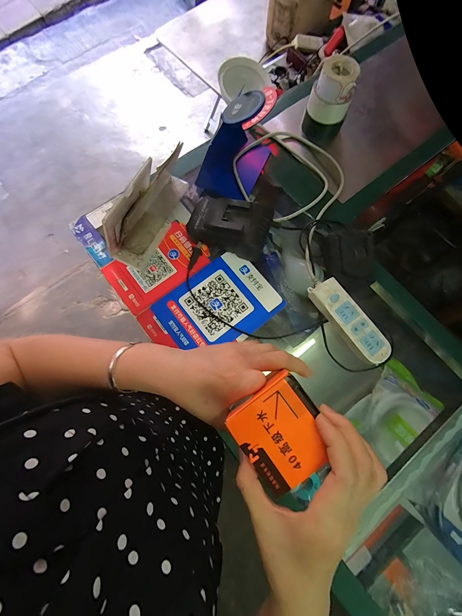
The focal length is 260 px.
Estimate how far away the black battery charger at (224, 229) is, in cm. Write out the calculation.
Endpoints: (191, 214), (267, 235)
Real size ~ 15.0 cm
Apparent size = sqrt((267 - 191)**2 + (235 - 214)**2) = 79 px
Distance = focal length * real size / apparent size = 260 * 15.0 / 79 = 49.4 cm
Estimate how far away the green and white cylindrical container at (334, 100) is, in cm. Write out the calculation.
Endpoints: (346, 55), (314, 143)
Real size ~ 19.7 cm
Apparent size = sqrt((346 - 314)**2 + (143 - 55)**2) = 94 px
Distance = focal length * real size / apparent size = 260 * 19.7 / 94 = 54.5 cm
